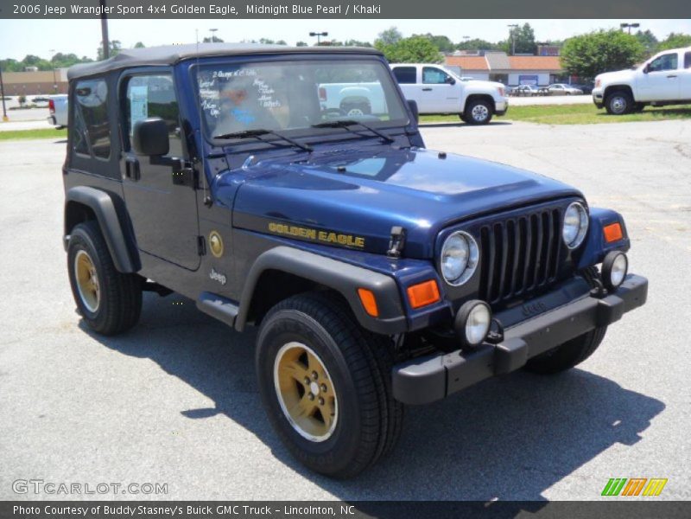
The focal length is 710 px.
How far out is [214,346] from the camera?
16.7 feet

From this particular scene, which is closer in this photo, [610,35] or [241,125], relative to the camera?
[241,125]

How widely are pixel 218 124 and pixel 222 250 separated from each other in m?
0.71

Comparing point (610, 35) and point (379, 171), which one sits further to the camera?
point (610, 35)

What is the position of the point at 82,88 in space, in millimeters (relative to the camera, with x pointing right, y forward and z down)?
(-1947, 5262, -1263)

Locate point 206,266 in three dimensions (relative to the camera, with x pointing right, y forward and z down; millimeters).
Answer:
(-794, 4070, 42)

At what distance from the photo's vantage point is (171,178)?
4.19m

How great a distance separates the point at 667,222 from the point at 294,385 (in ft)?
20.1

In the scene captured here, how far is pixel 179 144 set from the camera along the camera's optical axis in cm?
408

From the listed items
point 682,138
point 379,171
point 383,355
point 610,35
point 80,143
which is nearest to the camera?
point 383,355

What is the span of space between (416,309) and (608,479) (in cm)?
129

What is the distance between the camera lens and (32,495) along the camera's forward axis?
3.33m

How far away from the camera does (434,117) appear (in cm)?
2553

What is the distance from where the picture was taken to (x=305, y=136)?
423cm

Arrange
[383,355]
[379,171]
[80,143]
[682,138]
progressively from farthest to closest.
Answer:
[682,138] > [80,143] > [379,171] > [383,355]

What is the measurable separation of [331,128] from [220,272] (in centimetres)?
113

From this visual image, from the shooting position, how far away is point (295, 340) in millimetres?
3287

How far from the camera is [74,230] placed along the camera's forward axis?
5.29m

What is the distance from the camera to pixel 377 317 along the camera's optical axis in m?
2.86

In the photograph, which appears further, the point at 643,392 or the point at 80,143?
the point at 80,143

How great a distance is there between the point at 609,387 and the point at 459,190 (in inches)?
67.7

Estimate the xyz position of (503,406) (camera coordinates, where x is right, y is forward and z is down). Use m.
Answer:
(0.90, 4.05, 0.83)

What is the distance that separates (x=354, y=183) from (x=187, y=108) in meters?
1.13
